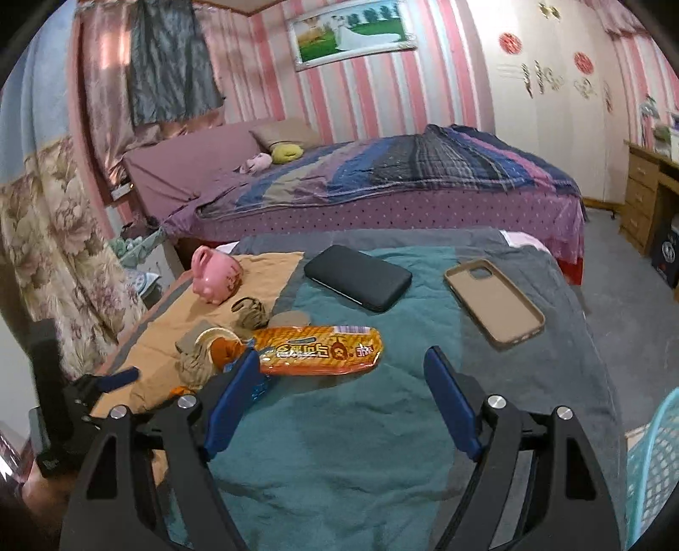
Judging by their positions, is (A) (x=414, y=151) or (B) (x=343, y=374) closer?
(B) (x=343, y=374)

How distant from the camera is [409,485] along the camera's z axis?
14.0cm

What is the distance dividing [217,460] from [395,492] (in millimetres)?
158

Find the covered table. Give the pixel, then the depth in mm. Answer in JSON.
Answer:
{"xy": [339, 424], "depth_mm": 202}

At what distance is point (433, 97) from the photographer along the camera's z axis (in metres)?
2.018

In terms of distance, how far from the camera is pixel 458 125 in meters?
2.084

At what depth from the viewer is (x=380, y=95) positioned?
217.2 centimetres

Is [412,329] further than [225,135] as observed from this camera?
No

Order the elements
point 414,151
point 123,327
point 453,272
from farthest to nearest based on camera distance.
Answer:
point 414,151, point 123,327, point 453,272

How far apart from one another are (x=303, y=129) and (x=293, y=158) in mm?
964

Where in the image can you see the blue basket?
(654, 466)

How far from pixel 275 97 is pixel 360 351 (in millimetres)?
3173

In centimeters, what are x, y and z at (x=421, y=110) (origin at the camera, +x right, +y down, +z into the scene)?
(81.2, -169.0, 214.2)

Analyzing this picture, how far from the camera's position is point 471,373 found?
0.210 m

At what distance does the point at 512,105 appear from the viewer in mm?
1371

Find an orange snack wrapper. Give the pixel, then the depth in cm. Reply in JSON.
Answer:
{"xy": [318, 349], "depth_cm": 25.3}

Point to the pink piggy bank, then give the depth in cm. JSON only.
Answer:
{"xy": [216, 276], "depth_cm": 37.8}

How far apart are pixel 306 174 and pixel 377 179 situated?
380 mm

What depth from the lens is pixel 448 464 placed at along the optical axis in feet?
0.483

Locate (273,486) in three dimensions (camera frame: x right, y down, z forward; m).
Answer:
(-0.053, 0.165, 0.154)

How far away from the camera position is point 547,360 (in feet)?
0.608
